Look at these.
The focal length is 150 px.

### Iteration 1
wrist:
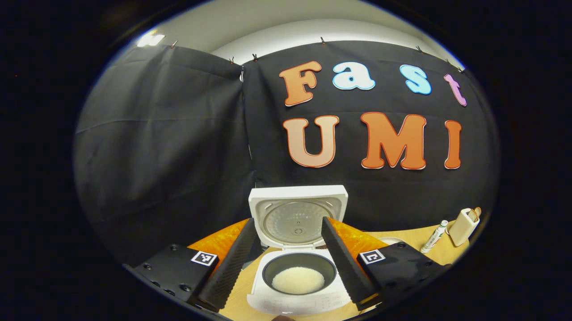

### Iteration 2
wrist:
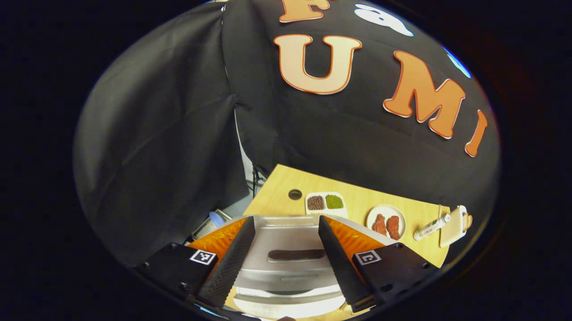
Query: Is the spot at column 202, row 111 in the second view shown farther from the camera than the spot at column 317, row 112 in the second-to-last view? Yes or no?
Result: no
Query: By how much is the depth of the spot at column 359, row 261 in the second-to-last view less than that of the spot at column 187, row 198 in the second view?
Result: 0.543 m
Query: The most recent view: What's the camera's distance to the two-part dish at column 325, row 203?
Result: 0.499 m
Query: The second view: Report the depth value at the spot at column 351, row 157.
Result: 0.600 m
